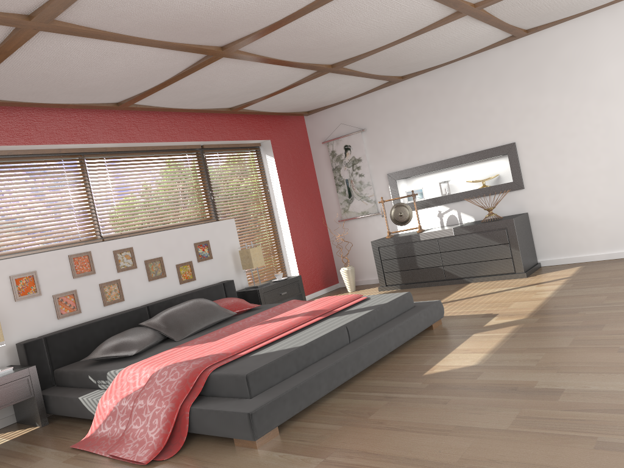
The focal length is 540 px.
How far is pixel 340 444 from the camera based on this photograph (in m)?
2.44

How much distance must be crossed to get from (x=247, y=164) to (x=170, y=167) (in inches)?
46.9

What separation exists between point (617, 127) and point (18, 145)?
5421 mm

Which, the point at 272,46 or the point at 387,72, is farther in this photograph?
the point at 387,72

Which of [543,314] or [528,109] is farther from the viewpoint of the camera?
[528,109]

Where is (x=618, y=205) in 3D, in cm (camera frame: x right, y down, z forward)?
(301, -28, 531)

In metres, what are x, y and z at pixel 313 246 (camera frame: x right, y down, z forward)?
(0.02, 0.17, 7.20)

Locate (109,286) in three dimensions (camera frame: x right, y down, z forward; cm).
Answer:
(-177, 46, 474)

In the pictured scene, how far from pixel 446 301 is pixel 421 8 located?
8.46ft

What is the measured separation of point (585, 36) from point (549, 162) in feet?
4.10

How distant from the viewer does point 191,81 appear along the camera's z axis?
4540 mm

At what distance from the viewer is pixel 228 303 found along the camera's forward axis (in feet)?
16.1

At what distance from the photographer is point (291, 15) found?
357cm

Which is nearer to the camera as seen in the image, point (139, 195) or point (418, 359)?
point (418, 359)

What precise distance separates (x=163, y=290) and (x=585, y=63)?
4670mm

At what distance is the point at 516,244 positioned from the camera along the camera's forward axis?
5.41m

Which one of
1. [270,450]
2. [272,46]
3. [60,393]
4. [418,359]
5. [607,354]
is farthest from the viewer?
[272,46]

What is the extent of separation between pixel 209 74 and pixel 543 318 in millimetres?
3193

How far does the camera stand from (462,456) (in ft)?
6.89

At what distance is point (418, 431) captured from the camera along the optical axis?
2408mm

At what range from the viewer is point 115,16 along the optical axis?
3.02 meters

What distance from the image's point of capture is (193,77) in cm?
445

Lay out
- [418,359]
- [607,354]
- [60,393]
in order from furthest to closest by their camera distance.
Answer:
[60,393] > [418,359] > [607,354]
